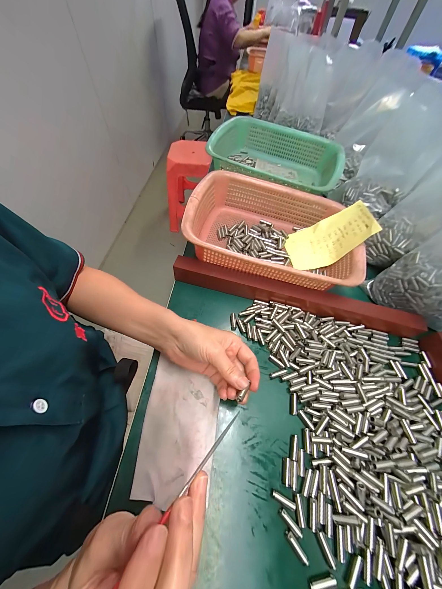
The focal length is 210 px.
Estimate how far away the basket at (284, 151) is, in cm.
49.7
